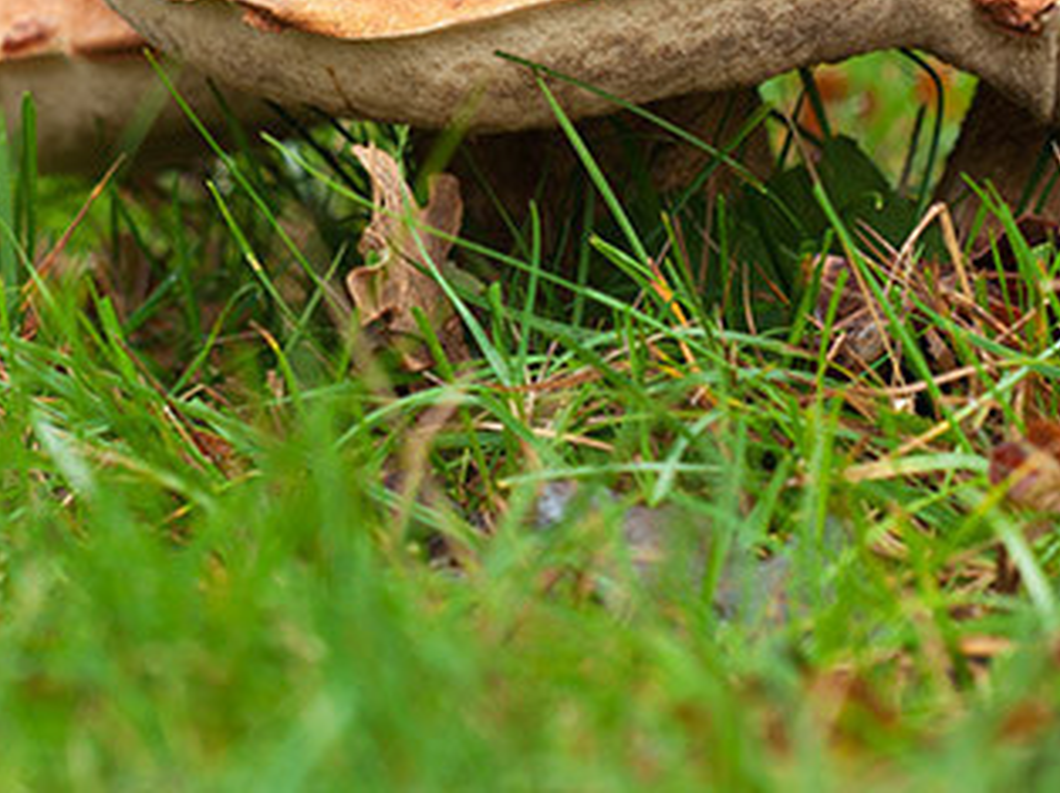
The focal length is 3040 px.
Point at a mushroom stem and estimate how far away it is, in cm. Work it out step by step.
Pixel: (616, 153)
Edge pixels: (464, 183), (764, 126)
Apparent size = √((764 − 464)² + (183 − 126)²) = 305 px
Actual size ≈ 4.2 cm
Depth = focal length × actual size / apparent size = 3040 × 4.2 / 305 = 41.9 cm
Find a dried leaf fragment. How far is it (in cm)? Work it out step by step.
Pixel: (406, 264)
Edge pixels: (396, 160), (416, 369)
Apparent size = √((416 − 396)² + (369 − 160)²) = 210 px
Actual size ≈ 2.7 cm
Depth = focal length × actual size / apparent size = 3040 × 2.7 / 210 = 39.1 cm
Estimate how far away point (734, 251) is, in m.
0.410
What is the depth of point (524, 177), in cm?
42.3
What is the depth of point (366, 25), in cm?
35.4
